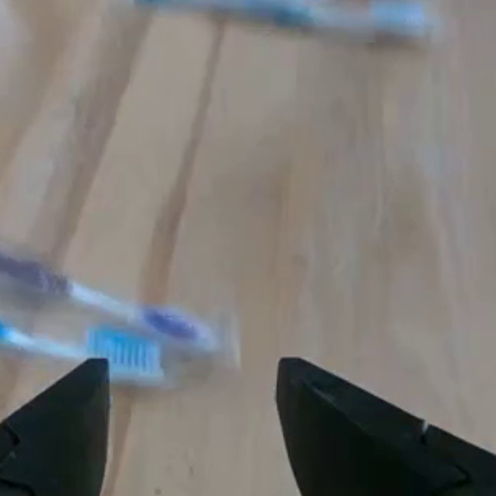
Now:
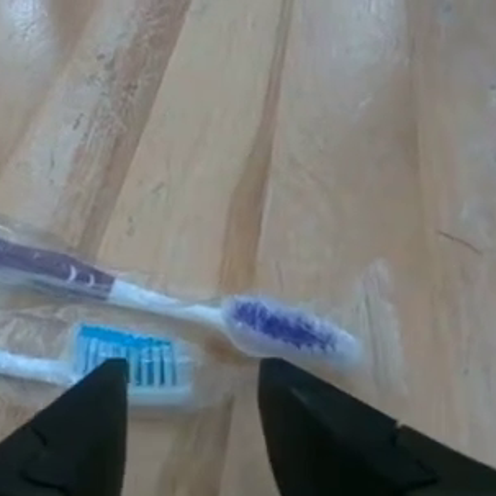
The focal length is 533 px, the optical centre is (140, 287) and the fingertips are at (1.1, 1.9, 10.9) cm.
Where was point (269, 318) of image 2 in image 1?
[174, 321]
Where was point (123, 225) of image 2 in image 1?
[81, 241]
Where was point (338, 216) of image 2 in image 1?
[224, 245]
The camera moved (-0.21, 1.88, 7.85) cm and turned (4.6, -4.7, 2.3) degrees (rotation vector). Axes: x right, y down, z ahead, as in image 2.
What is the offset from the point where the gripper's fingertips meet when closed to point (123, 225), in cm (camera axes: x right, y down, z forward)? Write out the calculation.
Same point in image 1: (81, 241)
Lens distortion: small
Corrected for the turn = (81, 241) rotated by (-4.6, 4.7, -2.3) degrees = (124, 286)
Disparity in y = 286 - 225 = 61 px
Pixels from centre = 286 - 287 = -1 px
Depth = (focal length × move down - pixels from centre × move ahead) / disparity = (533 × 1.88 - (-1) × 7.85) / 61 = (1002.04 - (-7.85)) / 61 = 1009.89 / 61 = 16.6 cm
Right of the camera = (x - centre x) × depth / focal length = (123 - 140) × 16.6 / 533 = -0.5 cm
Down from the camera = (y - centre y) × depth / focal length = (225 - 287) × 16.6 / 533 = -1.9 cm
Offset = (right, down, depth) - fingertips = (-0.5, -1.9, 16.6) - (1.1, 1.9, 10.9) = (-1.6, -3.8, 5.7) cm
Between the fingers? no
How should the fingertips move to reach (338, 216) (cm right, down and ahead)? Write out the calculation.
Same point in image 1: (224, 245)
Lens distortion: small
Corrected for the turn = (224, 245) rotated by (-4.6, 4.7, -2.3) degrees = (268, 283)
Disparity in x = 268 - 338 = -70 px
Pixels from centre = 268 - 140 = 128 px
Depth = (focal length × move right - pixels from centre × move ahead) / disparity = (533 × (-0.21) - 128 × 7.85) / (-70) = (-111.93 - 1004.8) / (-70) = -1116.73 / (-70) = 16.0 cm
Right of the camera = (x - centre x) × depth / focal length = (338 - 140) × 16.0 / 533 = 5.9 cm
Down from the camera = (y - centre y) × depth / focal length = (216 - 287) × 16.0 / 533 = -2.1 cm
Offset = (right, down, depth) - fingertips = (5.9, -2.1, 16.0) - (1.1, 1.9, 10.9) = (4.8, -4.0, 5.1) cm
Between the fingers? no
